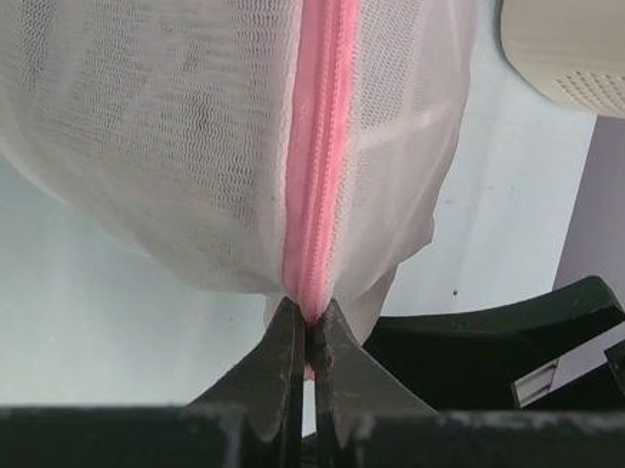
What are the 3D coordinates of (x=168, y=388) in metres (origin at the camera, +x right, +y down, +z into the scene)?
(-0.075, 0.080, 0.286)

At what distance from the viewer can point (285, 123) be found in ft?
0.370

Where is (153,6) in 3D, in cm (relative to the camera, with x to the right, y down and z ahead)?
(-3.6, -5.1, 12.7)

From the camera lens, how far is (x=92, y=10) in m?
0.136

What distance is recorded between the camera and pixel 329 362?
0.098 metres

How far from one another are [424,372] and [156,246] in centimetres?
11.3

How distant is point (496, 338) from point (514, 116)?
0.312 m

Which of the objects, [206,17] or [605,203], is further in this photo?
[605,203]

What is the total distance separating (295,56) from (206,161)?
32mm

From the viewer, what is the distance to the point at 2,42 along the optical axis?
15.3 centimetres

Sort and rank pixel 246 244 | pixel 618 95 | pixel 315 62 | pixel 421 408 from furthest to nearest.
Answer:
pixel 618 95 → pixel 246 244 → pixel 315 62 → pixel 421 408

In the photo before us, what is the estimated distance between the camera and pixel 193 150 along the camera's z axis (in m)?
0.127

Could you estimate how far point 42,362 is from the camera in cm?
23.5

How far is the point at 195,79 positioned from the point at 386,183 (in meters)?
0.051

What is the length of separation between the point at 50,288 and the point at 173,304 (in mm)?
61

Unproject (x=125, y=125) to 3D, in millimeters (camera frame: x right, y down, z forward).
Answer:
(-45, -26, 135)

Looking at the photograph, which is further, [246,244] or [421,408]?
[246,244]

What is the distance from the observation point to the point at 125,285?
253 millimetres

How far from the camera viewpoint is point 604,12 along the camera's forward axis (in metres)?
0.350

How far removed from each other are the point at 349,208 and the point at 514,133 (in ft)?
1.285

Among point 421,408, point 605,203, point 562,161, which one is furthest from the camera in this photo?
point 605,203

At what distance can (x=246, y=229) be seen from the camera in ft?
0.415

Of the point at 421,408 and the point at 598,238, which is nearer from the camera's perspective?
the point at 421,408
